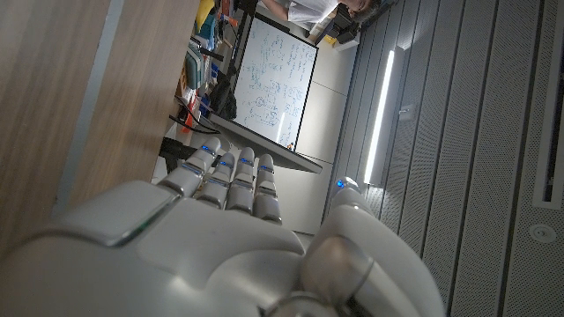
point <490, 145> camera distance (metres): 1.14
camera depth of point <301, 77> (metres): 2.17
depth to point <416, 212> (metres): 1.43
